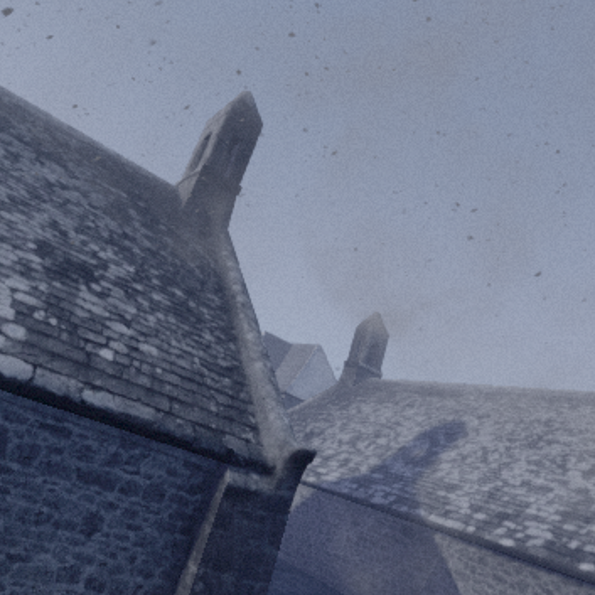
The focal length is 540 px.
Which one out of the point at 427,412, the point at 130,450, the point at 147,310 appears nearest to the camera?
the point at 130,450

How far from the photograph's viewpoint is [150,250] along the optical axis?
11.3 m

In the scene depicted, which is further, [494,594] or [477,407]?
[477,407]

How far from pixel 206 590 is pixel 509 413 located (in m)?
16.9

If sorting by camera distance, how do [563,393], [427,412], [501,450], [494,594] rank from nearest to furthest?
[494,594]
[501,450]
[563,393]
[427,412]

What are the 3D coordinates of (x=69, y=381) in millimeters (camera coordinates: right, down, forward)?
(-2993, 1086, 7127)

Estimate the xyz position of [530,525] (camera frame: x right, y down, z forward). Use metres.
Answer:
(6.15, 5.97, 14.79)

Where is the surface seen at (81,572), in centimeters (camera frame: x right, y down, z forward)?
(-275, 346, 705)

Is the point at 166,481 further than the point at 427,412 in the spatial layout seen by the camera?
No

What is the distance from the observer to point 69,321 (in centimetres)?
802

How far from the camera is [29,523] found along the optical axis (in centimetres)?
674

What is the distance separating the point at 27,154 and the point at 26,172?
0.85 metres

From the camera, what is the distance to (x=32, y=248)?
8731 millimetres

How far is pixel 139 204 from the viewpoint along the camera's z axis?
1259 centimetres

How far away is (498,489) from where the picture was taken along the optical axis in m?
16.8

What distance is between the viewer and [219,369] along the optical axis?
31.6 feet

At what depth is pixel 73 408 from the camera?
275 inches

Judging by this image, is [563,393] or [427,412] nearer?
[563,393]

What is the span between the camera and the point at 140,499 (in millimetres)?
7538

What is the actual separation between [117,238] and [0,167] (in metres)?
2.45

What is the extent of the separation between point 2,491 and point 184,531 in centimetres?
252

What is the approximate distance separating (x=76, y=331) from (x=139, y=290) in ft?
6.63

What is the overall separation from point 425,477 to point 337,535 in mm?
3638
